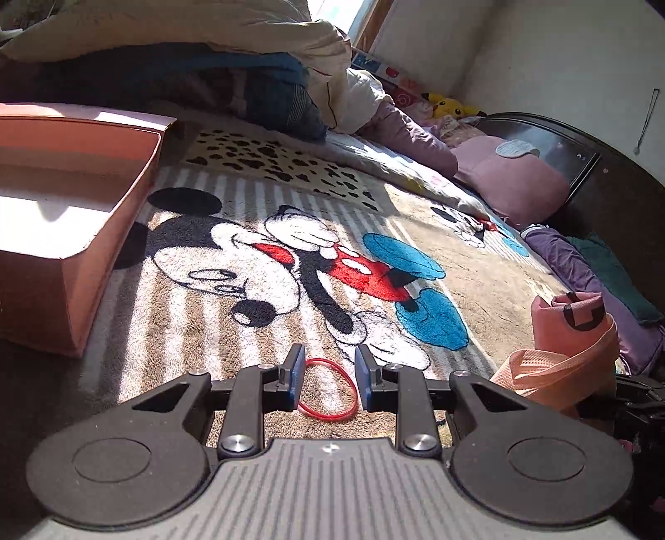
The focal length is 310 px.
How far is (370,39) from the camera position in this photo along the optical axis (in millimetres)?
1504

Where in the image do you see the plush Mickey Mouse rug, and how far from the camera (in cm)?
[290, 258], 27.4 cm

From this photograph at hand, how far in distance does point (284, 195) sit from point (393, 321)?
208mm

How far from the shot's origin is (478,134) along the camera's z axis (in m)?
1.38

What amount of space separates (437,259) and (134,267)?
0.37 meters

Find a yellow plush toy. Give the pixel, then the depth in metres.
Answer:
[447, 108], 1.683 metres

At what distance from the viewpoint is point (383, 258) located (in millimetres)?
352

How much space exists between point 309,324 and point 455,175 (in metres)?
1.14

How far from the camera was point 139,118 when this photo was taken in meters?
0.27

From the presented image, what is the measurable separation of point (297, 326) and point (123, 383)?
124 mm

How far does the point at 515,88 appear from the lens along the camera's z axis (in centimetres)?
138.0

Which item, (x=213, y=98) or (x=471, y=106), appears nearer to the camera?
(x=213, y=98)

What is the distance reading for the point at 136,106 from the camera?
17.95 inches

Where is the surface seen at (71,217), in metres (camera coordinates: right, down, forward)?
(-0.220, -0.051, 0.194)

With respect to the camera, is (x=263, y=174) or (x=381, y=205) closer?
(x=263, y=174)

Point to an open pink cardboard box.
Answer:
(62, 232)

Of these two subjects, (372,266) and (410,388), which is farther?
(372,266)

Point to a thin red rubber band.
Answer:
[330, 391]

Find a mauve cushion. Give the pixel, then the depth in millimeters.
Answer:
(511,182), 974 millimeters

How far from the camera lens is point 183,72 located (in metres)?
0.46

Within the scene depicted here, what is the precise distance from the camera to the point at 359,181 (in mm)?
561

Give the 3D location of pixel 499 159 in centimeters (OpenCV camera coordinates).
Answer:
(68.5, -47.0, 105.7)
